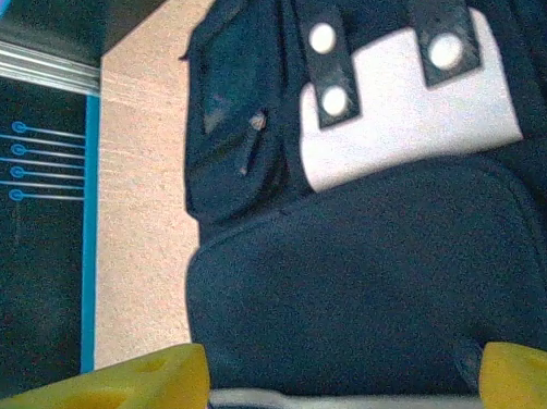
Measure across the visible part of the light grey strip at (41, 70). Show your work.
Real size ≈ 5.2 cm
Edge pixels: (38, 83), (46, 53)
Size in the image = √((46 − 38)² + (83 − 53)²) = 31 px
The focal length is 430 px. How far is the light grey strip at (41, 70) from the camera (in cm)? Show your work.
Depth = focal length × real size ÷ size in the image = 430 × 5.2 ÷ 31 = 72.1 cm
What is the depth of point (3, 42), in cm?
64.8
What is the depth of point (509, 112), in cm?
16.7
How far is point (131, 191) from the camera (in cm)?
58.9
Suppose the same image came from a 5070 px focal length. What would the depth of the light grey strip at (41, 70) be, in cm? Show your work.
Depth = focal length × real size ÷ size in the image = 5070 × 5.2 ÷ 31 = 850.5 cm
